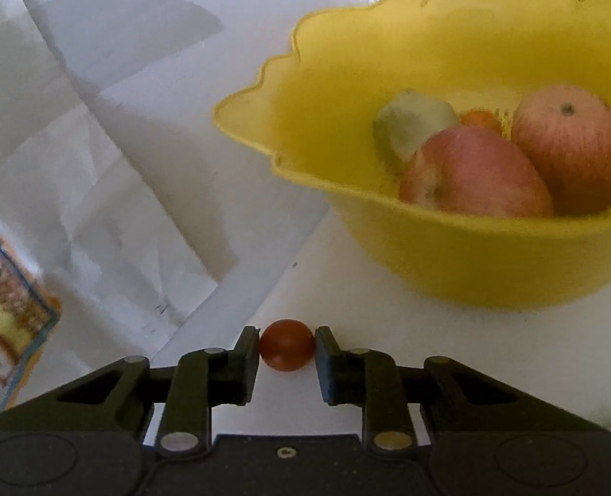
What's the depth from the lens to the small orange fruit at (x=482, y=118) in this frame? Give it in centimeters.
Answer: 18.6 centimeters
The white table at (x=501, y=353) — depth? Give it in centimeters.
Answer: 13.3 centimeters
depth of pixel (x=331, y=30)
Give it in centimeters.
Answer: 17.7 centimeters
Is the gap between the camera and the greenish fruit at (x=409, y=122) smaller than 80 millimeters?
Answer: Nope
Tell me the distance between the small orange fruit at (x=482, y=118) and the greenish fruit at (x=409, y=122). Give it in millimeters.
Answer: 52 millimeters
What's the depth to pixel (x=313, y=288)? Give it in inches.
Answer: 7.5 inches
